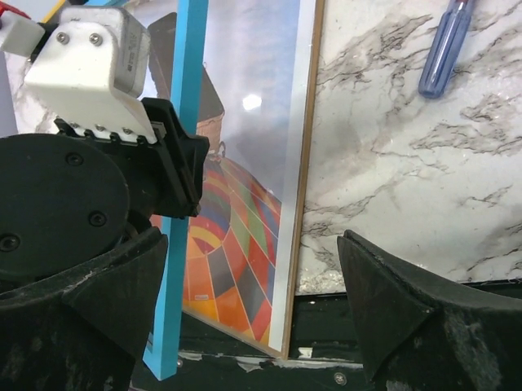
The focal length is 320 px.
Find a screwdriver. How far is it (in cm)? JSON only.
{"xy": [455, 20], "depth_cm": 22.3}
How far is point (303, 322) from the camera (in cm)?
32.7
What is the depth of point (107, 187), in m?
0.123
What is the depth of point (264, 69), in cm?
33.1
